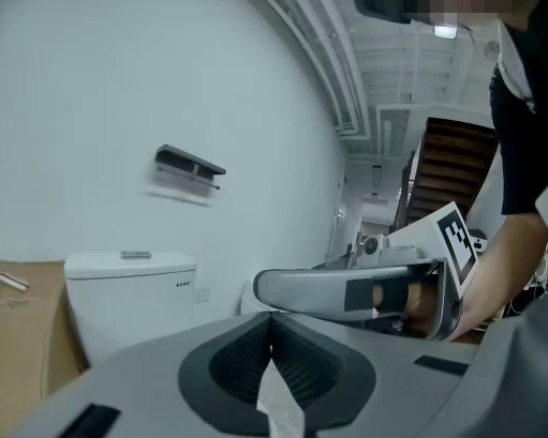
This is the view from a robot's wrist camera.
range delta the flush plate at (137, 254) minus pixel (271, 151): -75 cm
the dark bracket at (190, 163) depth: 61 cm
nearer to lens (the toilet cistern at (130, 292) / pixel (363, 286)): pixel (363, 286)
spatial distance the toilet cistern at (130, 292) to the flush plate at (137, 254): 11 cm
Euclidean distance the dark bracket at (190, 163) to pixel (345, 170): 325 cm
